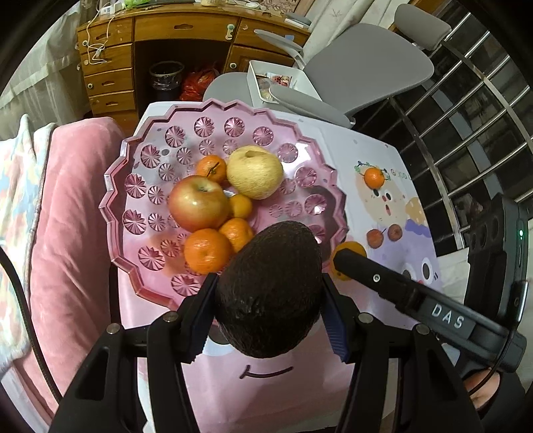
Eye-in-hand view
**Question:** Give me the width of the red apple at x=198, y=203, please. (in millimeters) Use a full sentence.
**Answer:** For the red apple at x=198, y=203, the width is 60 millimeters.

**Question:** Need to know the nearer one: the pink fruit plate at x=133, y=207 or the dark avocado at x=270, y=290. Use a full sentence.
**Answer:** Of the pink fruit plate at x=133, y=207 and the dark avocado at x=270, y=290, the camera is closer to the dark avocado.

**Question:** Do you think the red apple at x=198, y=203 or the grey office chair at x=360, y=73 is closer to the camera? Use a full sentence.
**Answer:** Weighing the red apple at x=198, y=203 against the grey office chair at x=360, y=73 for camera distance, the nearer is the red apple.

